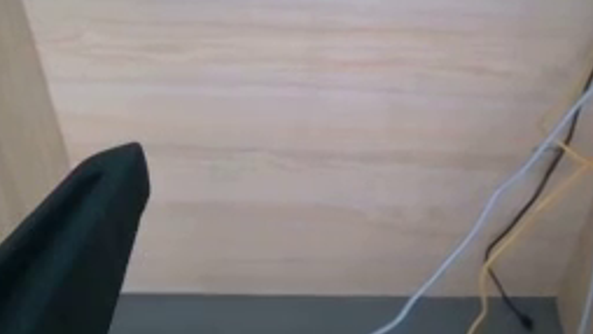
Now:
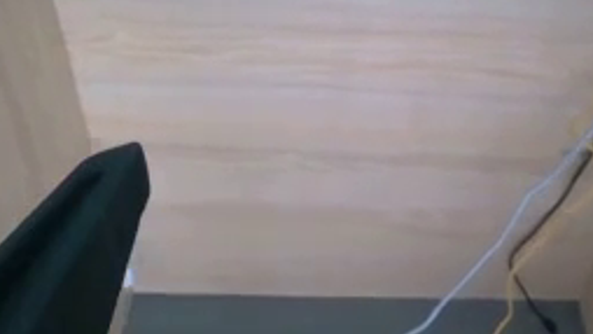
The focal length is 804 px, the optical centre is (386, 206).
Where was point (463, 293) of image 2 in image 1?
[434, 290]
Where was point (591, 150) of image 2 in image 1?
[562, 146]
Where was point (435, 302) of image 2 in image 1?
[406, 299]
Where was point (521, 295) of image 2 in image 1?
[497, 292]
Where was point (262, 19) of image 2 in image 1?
[230, 18]
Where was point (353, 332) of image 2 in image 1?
[330, 330]
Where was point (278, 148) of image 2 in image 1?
[251, 146]
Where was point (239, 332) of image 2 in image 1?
[216, 331]
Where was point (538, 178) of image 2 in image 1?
[510, 175]
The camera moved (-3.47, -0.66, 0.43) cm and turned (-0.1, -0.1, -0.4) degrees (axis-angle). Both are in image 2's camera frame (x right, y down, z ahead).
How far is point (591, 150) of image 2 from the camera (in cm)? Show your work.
Same point in image 1: (562, 146)
Lens distortion: small
Corrected for the turn = (562, 146) rotated by (0.1, 0.1, 0.4) degrees = (564, 146)
Parallax in x = 564 - 591 = -27 px
Pixels from centre = 564 - 386 = 178 px
Depth = (focal length * move right - pixels from centre * move ahead) / parallax = (804 * (-3.47) - 178 * 0.43) / (-27) = (-2789.88 - 76.54) / (-27) = -2866.42 / (-27) = 106.2 cm
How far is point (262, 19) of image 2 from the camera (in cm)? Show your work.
Same point in image 1: (230, 18)
Lens distortion: small
Corrected for the turn = (230, 18) rotated by (0.1, 0.1, 0.4) degrees = (233, 16)
Parallax in x = 233 - 262 = -29 px
Pixels from centre = 233 - 386 = -153 px
Depth = (focal length * move right - pixels from centre * move ahead) / parallax = (804 * (-3.47) - (-153) * 0.43) / (-29) = (-2789.88 - (-65.79)) / (-29) = -2724.09 / (-29) = 93.9 cm
